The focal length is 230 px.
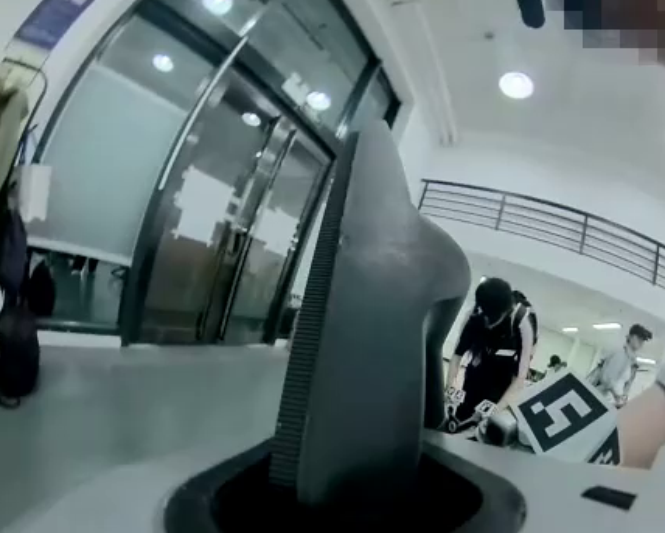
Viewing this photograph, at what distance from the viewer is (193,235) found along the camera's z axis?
6.466 feet

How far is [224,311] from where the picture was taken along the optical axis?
2.345 meters

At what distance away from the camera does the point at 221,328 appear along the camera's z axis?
2.333 metres

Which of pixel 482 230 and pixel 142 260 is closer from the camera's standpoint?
pixel 142 260

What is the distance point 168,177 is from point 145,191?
8.37 inches

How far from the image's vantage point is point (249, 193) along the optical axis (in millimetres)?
2327

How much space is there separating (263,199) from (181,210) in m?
0.861

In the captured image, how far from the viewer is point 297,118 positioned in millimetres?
2491

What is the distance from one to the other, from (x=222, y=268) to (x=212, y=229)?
400mm

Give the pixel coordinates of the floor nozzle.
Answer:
(367, 337)

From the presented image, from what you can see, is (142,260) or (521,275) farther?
(521,275)

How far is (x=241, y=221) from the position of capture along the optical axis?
7.622 feet

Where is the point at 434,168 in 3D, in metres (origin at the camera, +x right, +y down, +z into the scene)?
(2.092, -2.115, 4.645)

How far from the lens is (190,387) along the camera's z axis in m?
1.410

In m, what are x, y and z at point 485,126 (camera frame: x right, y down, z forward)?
(2.892, -2.848, 3.865)

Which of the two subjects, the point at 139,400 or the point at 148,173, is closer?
the point at 139,400

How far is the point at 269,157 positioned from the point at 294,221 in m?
0.793

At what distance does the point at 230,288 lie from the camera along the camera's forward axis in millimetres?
2363
